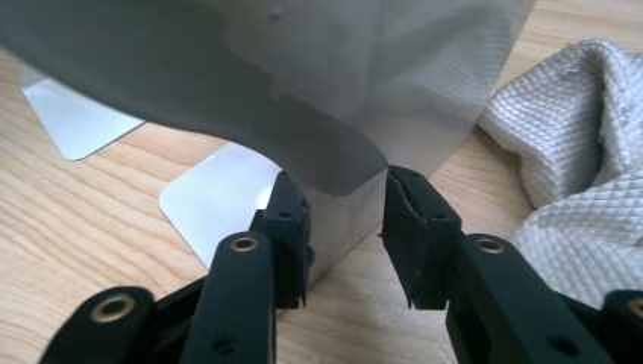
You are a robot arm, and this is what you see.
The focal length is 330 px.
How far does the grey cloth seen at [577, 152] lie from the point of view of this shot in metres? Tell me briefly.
About 0.131 metres.

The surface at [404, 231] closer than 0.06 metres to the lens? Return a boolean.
false

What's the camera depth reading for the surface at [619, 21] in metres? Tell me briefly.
I'd say 0.223 metres.

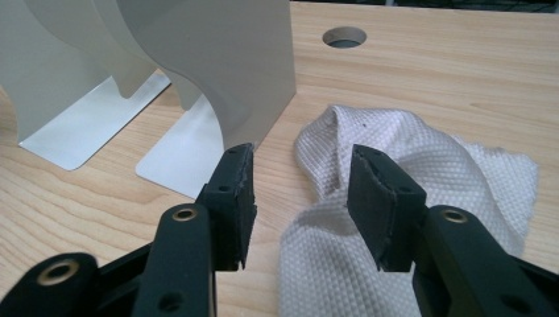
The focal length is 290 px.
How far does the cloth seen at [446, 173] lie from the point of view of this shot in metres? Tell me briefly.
About 0.155 metres.

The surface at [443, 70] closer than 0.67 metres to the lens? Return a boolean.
true

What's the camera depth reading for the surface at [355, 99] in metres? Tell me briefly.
I'd say 0.257 metres.

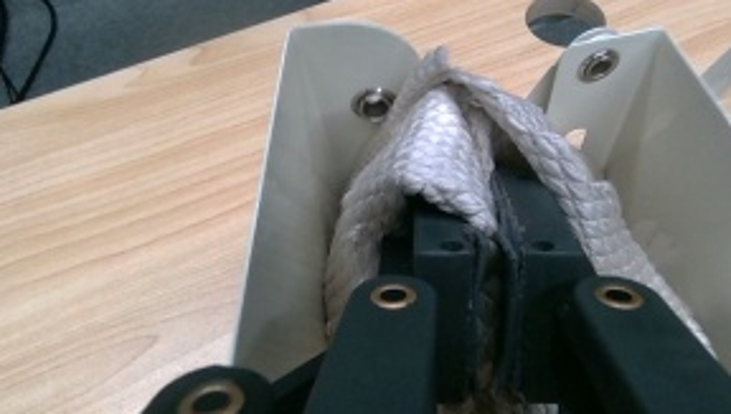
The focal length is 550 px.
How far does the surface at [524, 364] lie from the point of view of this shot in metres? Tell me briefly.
About 0.081 metres.

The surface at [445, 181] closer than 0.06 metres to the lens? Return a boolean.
false

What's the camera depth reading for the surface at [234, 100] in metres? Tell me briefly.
I'd say 0.324 metres.

